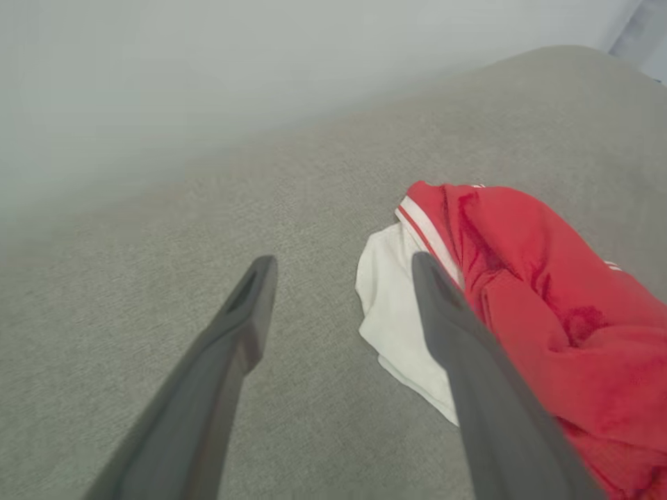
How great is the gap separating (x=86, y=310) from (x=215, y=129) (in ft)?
0.996

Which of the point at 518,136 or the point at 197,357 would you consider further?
the point at 518,136

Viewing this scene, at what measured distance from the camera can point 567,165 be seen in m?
0.319

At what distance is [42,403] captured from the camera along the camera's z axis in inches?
8.50

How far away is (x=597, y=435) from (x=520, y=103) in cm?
36.7

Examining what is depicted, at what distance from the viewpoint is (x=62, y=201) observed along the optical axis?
444mm

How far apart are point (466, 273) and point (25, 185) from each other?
1.614 feet

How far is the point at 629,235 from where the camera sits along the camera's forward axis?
0.904 ft

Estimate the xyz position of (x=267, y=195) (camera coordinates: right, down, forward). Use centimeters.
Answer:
(-5.8, -4.8, 30.6)

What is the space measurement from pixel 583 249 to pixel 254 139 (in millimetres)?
445

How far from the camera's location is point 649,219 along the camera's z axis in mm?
286

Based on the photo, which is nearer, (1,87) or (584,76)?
(1,87)

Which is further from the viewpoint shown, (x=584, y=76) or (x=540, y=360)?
(x=584, y=76)

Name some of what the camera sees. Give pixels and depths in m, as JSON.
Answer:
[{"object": "shirt", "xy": [579, 313], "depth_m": 0.186}]

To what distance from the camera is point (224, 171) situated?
33.0cm

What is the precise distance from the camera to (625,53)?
2.917 ft

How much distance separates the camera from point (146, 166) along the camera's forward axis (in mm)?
464

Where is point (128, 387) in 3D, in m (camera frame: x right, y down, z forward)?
(-0.125, 0.085, 0.219)
